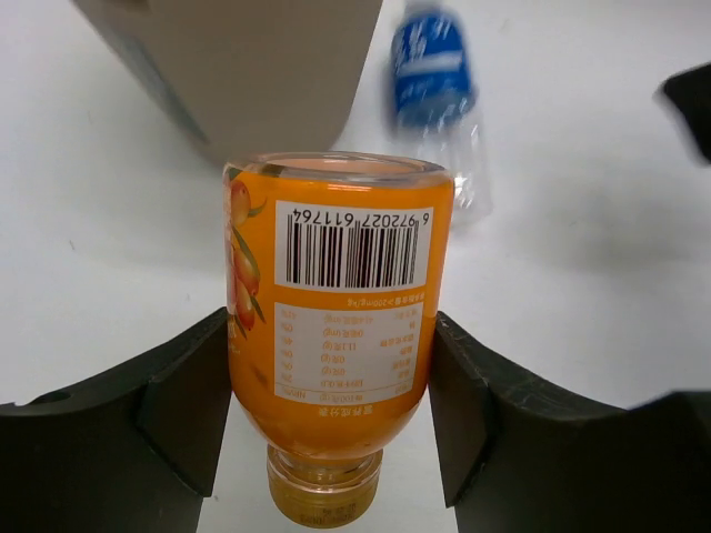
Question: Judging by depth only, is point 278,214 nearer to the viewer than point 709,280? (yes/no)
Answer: yes

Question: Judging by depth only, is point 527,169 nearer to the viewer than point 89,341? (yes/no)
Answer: no

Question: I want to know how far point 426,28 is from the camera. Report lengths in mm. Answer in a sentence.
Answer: Point 426,28 is at a depth of 356 millimeters.

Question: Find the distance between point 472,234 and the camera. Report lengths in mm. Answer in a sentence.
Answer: Along the camera's viewing axis, point 472,234 is 383 millimeters out.

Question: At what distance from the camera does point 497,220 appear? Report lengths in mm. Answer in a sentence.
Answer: Seen from the camera, point 497,220 lies at a depth of 387 millimeters.

